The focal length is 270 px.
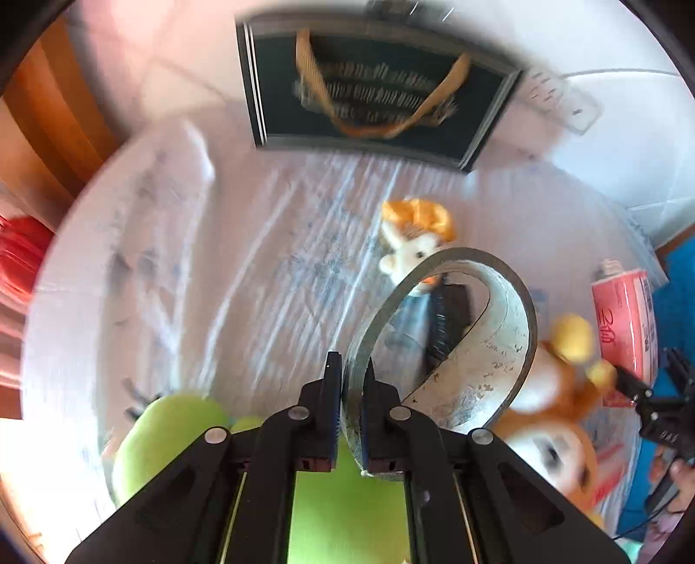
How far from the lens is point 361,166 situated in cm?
28.0

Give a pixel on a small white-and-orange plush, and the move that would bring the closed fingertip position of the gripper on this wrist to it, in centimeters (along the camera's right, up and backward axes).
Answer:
(416, 239), offset (5.5, 7.6, -6.8)

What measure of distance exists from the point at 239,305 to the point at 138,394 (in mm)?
134

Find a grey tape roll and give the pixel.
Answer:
[499,347]

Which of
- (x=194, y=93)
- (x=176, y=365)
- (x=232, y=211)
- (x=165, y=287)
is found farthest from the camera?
(x=194, y=93)

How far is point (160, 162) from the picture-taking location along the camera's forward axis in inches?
10.49

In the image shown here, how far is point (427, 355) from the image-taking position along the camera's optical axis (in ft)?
0.701

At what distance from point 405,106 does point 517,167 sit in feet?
0.747

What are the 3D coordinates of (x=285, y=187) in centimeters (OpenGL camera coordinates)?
(-6.4, 11.1, -26.1)

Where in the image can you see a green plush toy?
[173,429]

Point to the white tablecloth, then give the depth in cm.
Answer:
[216, 269], 21.9 cm

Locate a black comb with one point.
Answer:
(447, 321)

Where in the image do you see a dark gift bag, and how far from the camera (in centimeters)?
(373,103), 22.8 centimeters

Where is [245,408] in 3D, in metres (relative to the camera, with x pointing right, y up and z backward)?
(-0.079, -0.090, -0.186)

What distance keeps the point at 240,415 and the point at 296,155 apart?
0.276m

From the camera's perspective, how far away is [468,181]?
0.292m

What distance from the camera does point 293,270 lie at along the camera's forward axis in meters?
0.228

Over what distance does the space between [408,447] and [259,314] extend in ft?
0.573

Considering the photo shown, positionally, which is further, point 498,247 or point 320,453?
point 498,247

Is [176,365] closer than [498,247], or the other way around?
[176,365]

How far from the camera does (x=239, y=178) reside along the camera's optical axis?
0.859ft

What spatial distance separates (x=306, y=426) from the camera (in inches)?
2.83

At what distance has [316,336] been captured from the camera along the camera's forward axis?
0.212m
